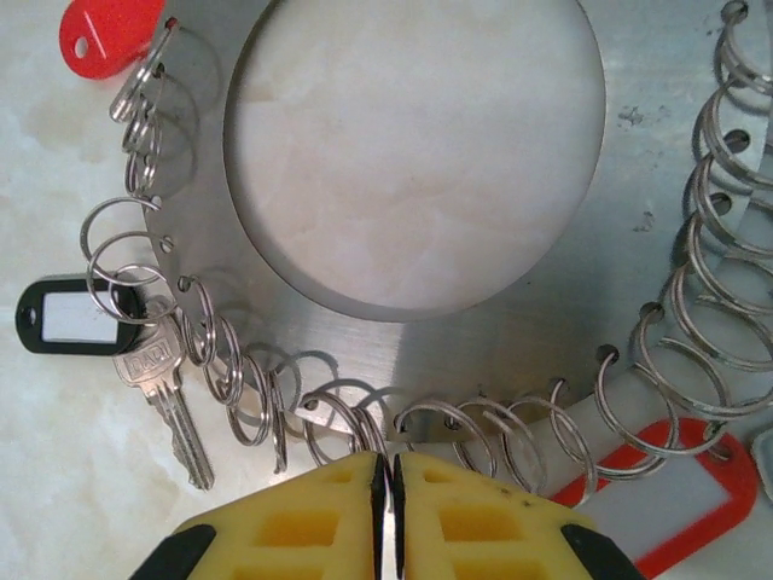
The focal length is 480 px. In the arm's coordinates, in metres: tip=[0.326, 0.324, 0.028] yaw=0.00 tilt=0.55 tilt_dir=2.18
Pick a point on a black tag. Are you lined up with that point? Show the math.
Black tag: at (67, 317)
Going straight down, the gripper lands at: (411, 450)
Error right in the image ≈ -0.104 m
Error up in the image ≈ 0.029 m
Image right, in the arm's axes = (cos(yaw), sin(yaw)) = (cos(0.00), sin(0.00)) = (1.000, 0.000)
Image up, in the arm's axes = (-sin(yaw), cos(yaw)) = (0.000, 1.000)
Move = error right * image right + error up * image up = -0.104 * (1.000, 0.000) + 0.029 * (0.000, 1.000) = (-0.104, 0.029) m
New position = tip + move = (0.326, 0.324) + (-0.104, 0.029) = (0.222, 0.353) m
Length of the move = sqrt((-0.104)^2 + 0.029^2) = 0.108 m
Lined up (within 0.02 m)? 0.108 >= 0.02, so no
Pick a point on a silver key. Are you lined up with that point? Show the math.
Silver key: at (170, 392)
Going straight down, the gripper lands at: (411, 450)
Error right in the image ≈ -0.068 m
Error up in the image ≈ 0.009 m
Image right, in the arm's axes = (cos(yaw), sin(yaw)) = (cos(0.00), sin(0.00)) = (1.000, 0.000)
Image up, in the arm's axes = (-sin(yaw), cos(yaw)) = (0.000, 1.000)
Move = error right * image right + error up * image up = -0.068 * (1.000, 0.000) + 0.009 * (0.000, 1.000) = (-0.068, 0.009) m
New position = tip + move = (0.326, 0.324) + (-0.068, 0.009) = (0.258, 0.333) m
Length of the move = sqrt((-0.068)^2 + 0.009^2) = 0.069 m
Lined up (within 0.02 m)? 0.069 >= 0.02, so no
